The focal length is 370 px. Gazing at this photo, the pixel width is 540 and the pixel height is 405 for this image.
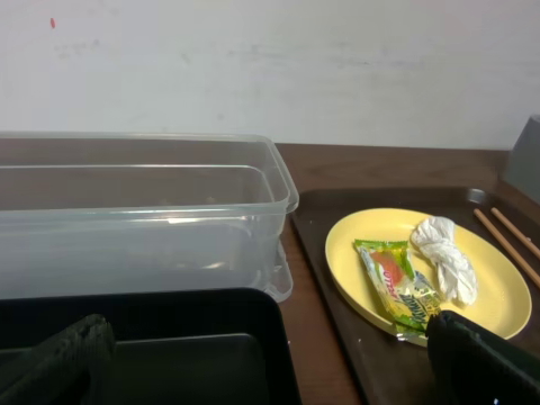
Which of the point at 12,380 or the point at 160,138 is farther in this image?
the point at 160,138

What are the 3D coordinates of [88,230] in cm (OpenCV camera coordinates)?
(-12.3, 1.9, 24.6)

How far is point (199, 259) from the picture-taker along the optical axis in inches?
10.97

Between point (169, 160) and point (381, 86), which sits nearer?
point (169, 160)

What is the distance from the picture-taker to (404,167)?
0.578m

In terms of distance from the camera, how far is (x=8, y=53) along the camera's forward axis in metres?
0.500

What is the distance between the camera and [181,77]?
1.788 ft

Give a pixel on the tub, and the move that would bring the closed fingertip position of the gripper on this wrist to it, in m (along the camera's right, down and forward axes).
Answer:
(97, 215), offset (-0.114, -0.025, 0.146)

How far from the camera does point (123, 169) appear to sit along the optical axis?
35.6 cm

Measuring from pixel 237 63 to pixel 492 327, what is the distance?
1.505 ft

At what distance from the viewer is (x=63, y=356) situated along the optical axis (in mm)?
77

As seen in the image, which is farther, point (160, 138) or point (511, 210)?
point (511, 210)

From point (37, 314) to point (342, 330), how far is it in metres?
0.222

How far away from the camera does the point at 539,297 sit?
1.134 feet

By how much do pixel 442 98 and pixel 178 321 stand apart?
0.562 meters

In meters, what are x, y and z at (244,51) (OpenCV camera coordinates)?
(-0.038, -0.223, 0.537)

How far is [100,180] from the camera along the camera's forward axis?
357mm

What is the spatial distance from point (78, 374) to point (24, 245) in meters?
0.203
